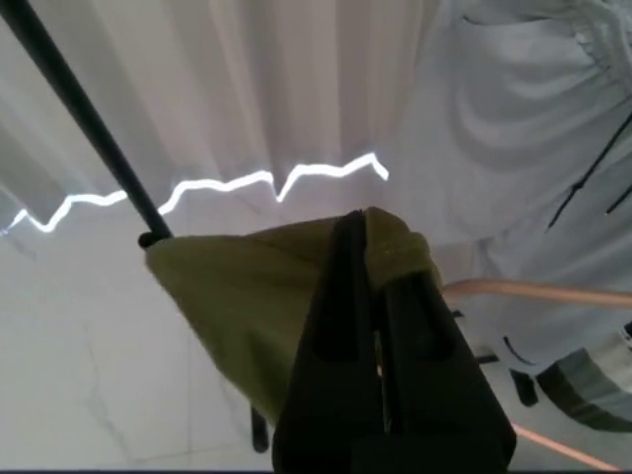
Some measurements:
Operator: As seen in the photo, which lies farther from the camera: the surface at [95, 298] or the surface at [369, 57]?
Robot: the surface at [95, 298]
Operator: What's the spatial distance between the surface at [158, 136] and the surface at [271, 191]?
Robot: My estimate is 0.40 m.
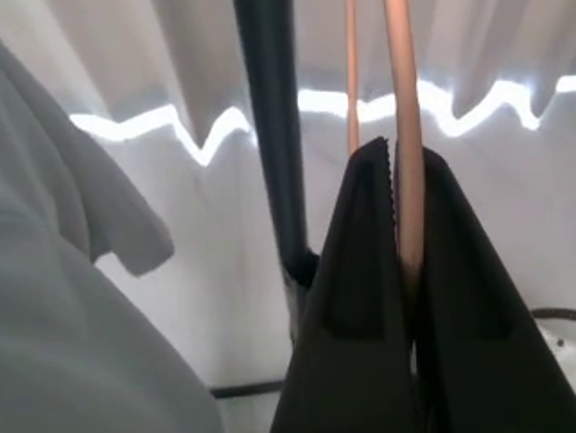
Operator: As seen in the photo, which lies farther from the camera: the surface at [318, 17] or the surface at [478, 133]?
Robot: the surface at [478, 133]
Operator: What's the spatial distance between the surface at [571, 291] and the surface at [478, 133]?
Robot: My estimate is 0.42 m.
